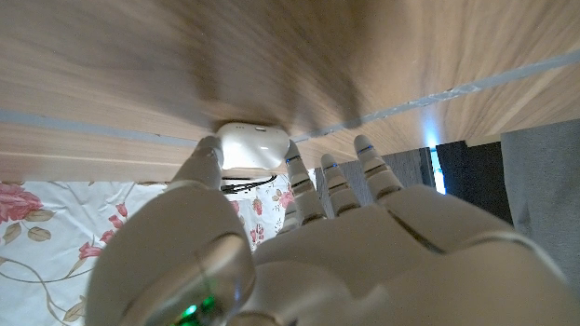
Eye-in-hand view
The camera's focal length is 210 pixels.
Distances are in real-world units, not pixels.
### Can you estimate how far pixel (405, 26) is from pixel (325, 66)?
About 3.3 centimeters.

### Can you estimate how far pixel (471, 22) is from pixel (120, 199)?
About 46.6 centimeters.

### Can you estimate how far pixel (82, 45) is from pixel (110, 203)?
About 36.8 centimeters.

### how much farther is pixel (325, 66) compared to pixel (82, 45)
About 2.8 centimeters.

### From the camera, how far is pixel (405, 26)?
About 8.1 centimeters.

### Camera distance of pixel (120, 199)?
About 35.2 centimeters.

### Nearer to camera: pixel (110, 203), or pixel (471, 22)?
Pixel (471, 22).

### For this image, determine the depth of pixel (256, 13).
About 6.8 centimeters.

